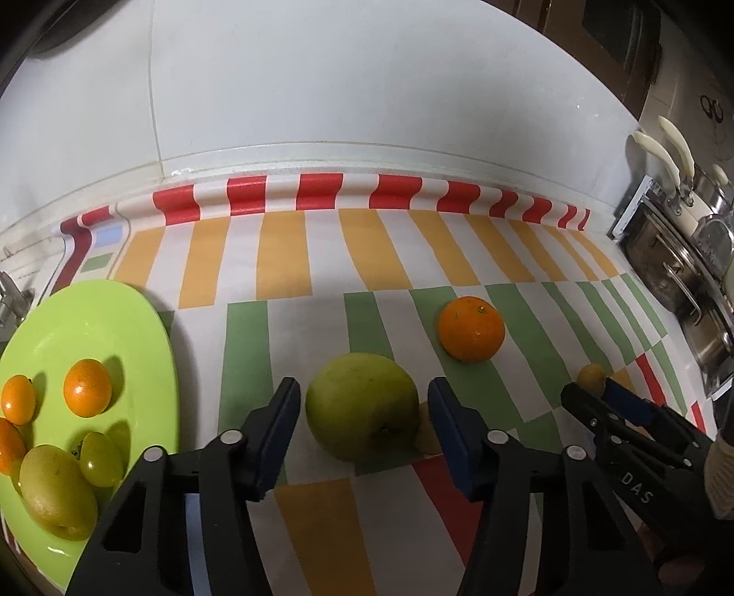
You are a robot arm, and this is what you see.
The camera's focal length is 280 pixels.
Rebuilding this photo as paper cutout layers, should the orange seen at [470, 325] be placed behind the large green fruit seen at [360, 400]?
yes
If the camera's view of one object were obstructed by the other after lining them up, which would be getting obstructed, the large green fruit seen at [360, 400] or the orange seen at [470, 325]?
the orange
In a left-right mirrored copy of this photo, which side shows the green plate seen at [136, 365], left or right?
right
